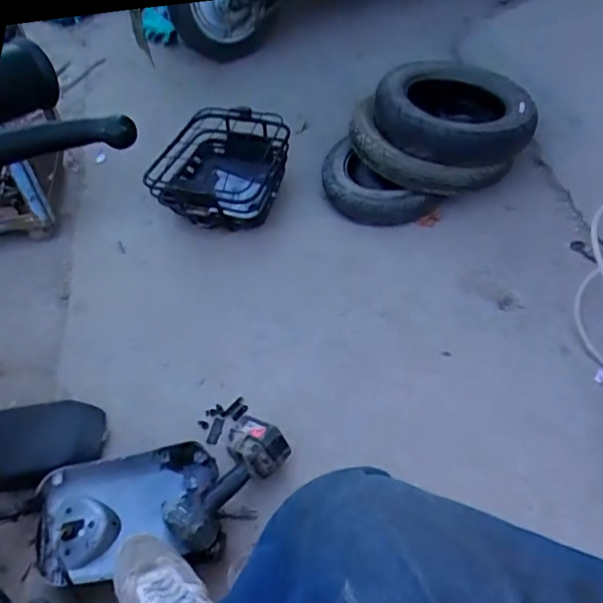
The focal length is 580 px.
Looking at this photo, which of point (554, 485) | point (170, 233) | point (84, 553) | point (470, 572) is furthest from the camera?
point (170, 233)

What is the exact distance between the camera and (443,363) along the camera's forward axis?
118.5 cm

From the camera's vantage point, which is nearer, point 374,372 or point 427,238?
point 374,372

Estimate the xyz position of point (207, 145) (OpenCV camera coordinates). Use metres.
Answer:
(-0.223, -0.369, 1.375)

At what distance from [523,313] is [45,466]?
39.56 inches

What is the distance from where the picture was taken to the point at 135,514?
1.011m

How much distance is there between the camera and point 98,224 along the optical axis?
140.6 centimetres

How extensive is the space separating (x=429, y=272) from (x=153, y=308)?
0.616m

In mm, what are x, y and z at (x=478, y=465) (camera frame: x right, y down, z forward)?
(330, 307, 1084)

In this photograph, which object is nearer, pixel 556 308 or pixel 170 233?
pixel 556 308

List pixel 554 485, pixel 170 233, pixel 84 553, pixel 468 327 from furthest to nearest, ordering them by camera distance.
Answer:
1. pixel 170 233
2. pixel 468 327
3. pixel 554 485
4. pixel 84 553

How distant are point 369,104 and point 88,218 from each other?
721 mm

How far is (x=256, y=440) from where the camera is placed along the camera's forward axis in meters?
0.985

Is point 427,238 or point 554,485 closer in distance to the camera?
point 554,485

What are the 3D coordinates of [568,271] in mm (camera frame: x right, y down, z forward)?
(591, -67, 1288)

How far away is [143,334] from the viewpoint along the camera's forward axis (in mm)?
1229

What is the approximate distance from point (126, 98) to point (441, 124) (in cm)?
84.3

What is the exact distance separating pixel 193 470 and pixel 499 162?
3.063 ft

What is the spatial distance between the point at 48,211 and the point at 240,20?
71.3 centimetres

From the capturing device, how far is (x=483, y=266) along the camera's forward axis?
51.13 inches

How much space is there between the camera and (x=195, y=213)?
1.297 meters

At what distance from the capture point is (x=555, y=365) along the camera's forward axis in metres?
1.163

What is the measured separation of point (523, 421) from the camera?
1.112 metres
